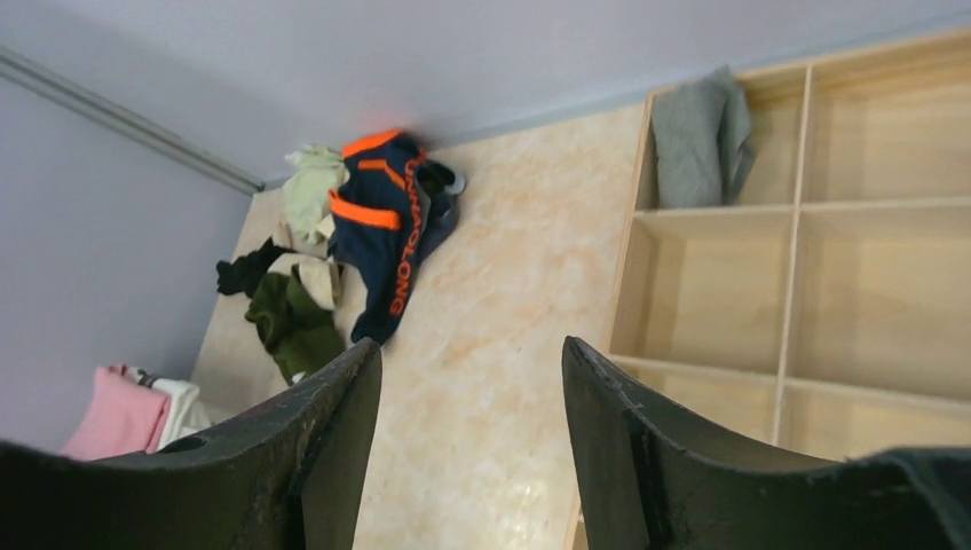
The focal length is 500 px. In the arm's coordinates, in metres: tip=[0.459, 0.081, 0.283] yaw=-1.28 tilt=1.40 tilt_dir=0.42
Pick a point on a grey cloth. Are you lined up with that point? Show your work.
Grey cloth: at (699, 114)
Going straight down, the gripper lands at: (693, 456)
Offset right in the picture ≈ 0.065 m
Offset up in the picture ≈ 0.217 m
Picture right, in the arm's axes = (cos(yaw), sin(yaw)) = (cos(-1.28), sin(-1.28)) = (0.287, -0.958)
Picture up, in the arm's axes = (-sin(yaw), cos(yaw)) = (0.958, 0.287)
Move = offset right × picture right + offset up × picture up = 0.065 × (0.287, -0.958) + 0.217 × (0.958, 0.287) = (0.227, 0.000) m
New position = tip + move = (0.459, 0.081) + (0.227, 0.000) = (0.686, 0.081) m
Length of the move = √(0.227² + 0.000²) = 0.227 m
Lined up (within 0.02 m)? 0.227 ≥ 0.02, so no
